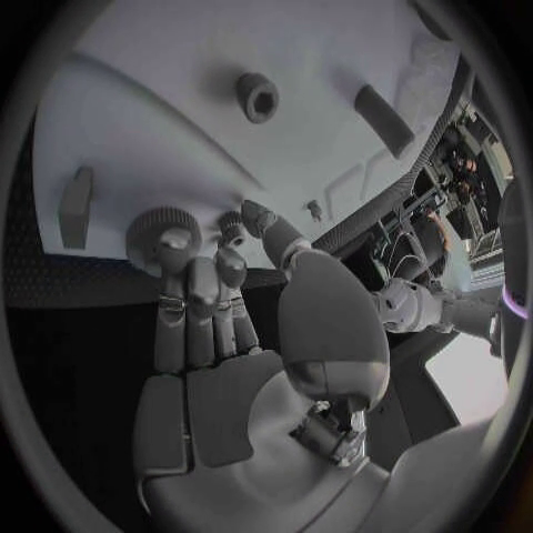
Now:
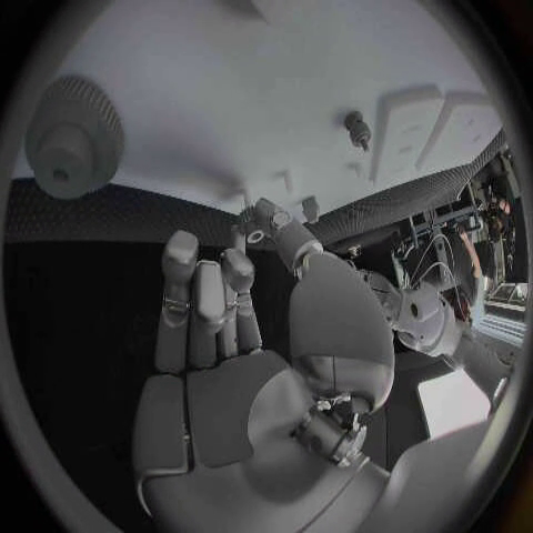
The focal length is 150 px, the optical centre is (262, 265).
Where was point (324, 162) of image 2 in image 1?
[299, 224]
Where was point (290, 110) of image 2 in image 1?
[280, 211]
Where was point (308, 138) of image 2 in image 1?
[289, 218]
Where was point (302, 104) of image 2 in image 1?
[286, 207]
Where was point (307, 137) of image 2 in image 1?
[288, 217]
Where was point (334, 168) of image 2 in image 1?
[305, 224]
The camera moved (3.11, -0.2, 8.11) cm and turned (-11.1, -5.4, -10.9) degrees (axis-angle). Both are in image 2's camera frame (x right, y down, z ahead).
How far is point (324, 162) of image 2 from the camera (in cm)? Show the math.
Same point in image 1: (299, 224)
Lens distortion: too large to triangulate
Depth ~ 11.5 cm
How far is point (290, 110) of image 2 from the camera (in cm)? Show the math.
Same point in image 1: (280, 211)
Lens distortion: too large to triangulate
Depth ~ 6.7 cm
